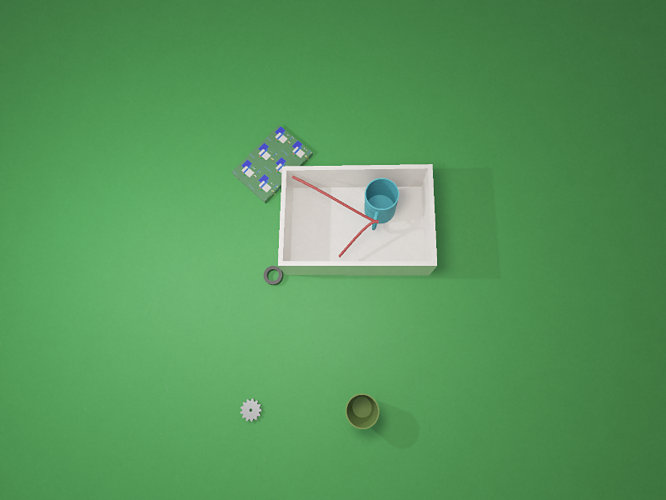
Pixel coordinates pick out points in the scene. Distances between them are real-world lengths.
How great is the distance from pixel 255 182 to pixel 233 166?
97mm

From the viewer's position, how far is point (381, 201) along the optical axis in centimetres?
117.4

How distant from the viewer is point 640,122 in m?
1.192

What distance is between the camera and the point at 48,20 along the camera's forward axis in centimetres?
140.2

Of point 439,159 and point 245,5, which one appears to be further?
point 245,5

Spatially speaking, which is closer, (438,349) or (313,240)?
(438,349)

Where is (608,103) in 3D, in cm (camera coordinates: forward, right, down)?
(121.1, 78.1, -41.5)

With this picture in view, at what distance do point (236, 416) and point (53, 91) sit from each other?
1141mm

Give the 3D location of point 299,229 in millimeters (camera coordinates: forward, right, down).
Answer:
(1172, -93, -56)

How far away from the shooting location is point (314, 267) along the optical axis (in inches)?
40.88

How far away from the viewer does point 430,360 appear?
1071 millimetres

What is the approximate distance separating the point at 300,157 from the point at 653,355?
103.2 centimetres

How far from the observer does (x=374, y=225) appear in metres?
1.076

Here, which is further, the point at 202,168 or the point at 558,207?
the point at 202,168

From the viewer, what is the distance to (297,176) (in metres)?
1.124

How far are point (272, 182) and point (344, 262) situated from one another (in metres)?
0.342

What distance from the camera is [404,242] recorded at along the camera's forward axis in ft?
3.758
